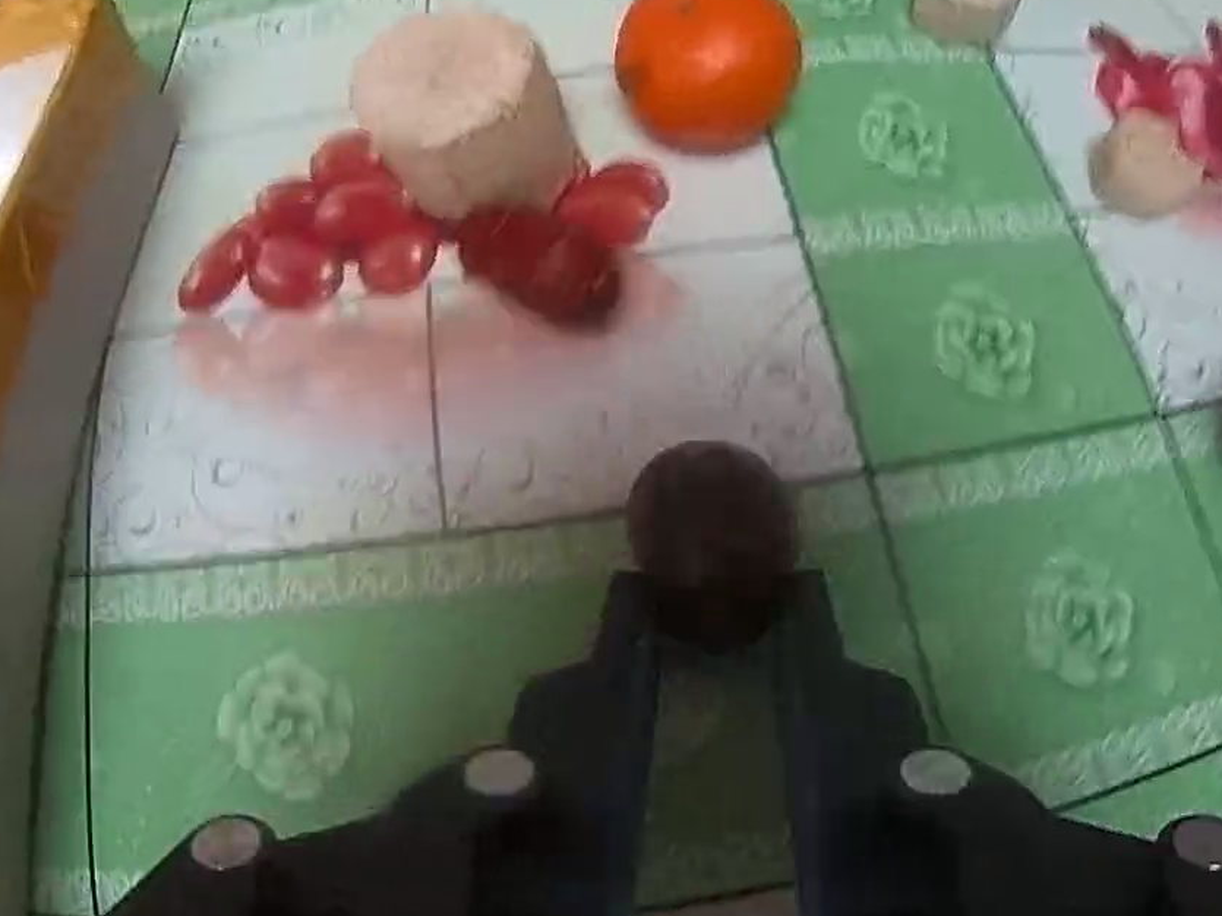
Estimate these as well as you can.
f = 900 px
If a tape measure were stretched from the dark fruit located at (711,523) to the pale beige fruit chunk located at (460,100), which way would it unroll in the image, right or left?

left

Which way should I push the pale beige fruit chunk to get it closer to the dark fruit located at (711,523): right or left, from the camera's view?

right

